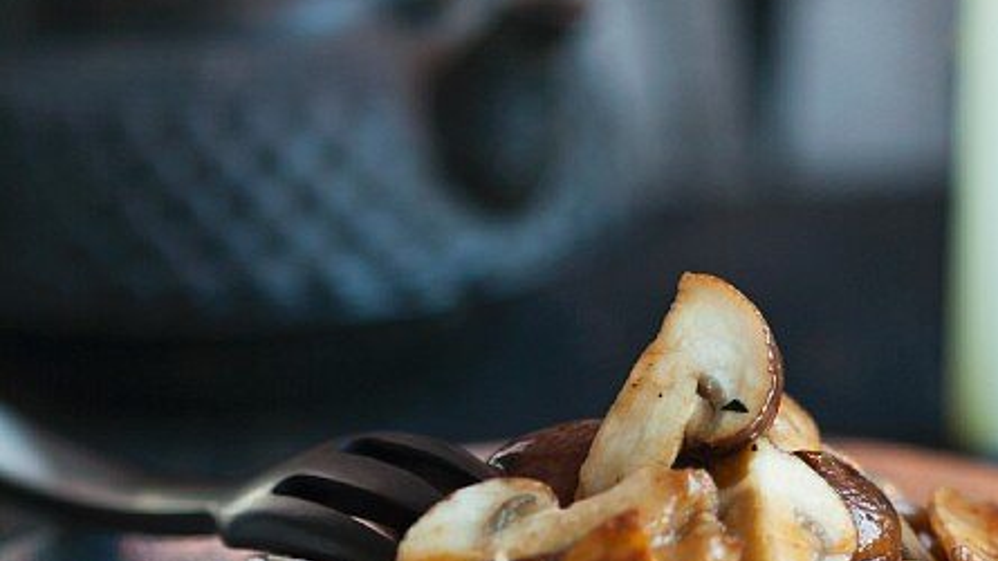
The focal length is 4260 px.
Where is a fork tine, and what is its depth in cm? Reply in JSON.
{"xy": [312, 535], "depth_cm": 60.3}
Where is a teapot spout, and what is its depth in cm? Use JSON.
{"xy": [505, 99], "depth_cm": 78.2}
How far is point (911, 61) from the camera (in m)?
1.021
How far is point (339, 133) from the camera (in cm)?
77.4
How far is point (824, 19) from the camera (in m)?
1.016
